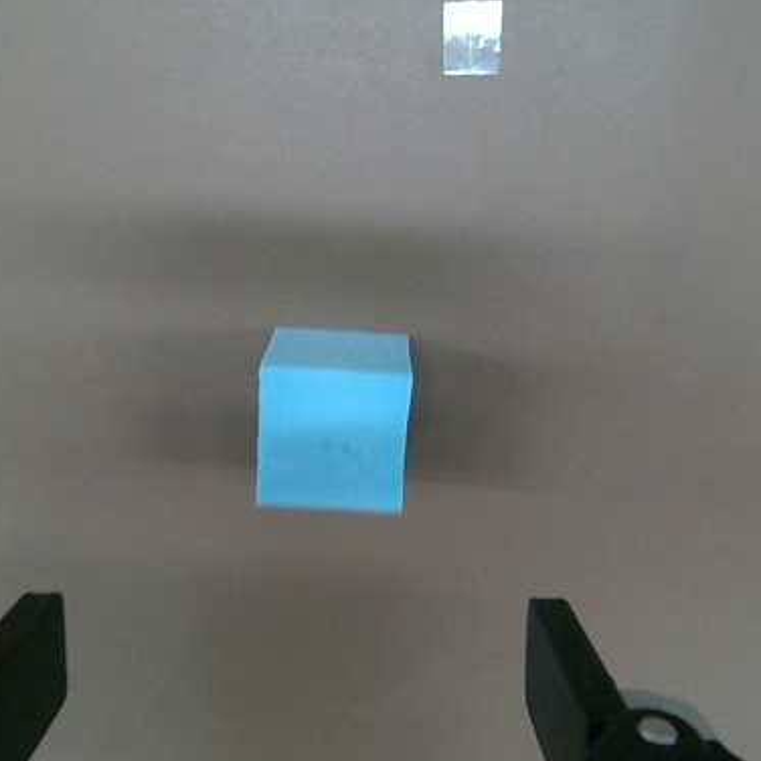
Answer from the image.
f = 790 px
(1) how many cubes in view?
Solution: One
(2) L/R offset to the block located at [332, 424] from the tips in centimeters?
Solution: right by 0.4
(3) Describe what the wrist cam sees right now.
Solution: A light blue cube sits on a plain grey-brown surface, with soft shadows on either side of it. Two black gripper fingers show at the bottom corners, and there's a small bright, shiny rectangle near the top edge.
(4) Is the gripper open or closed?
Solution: Open
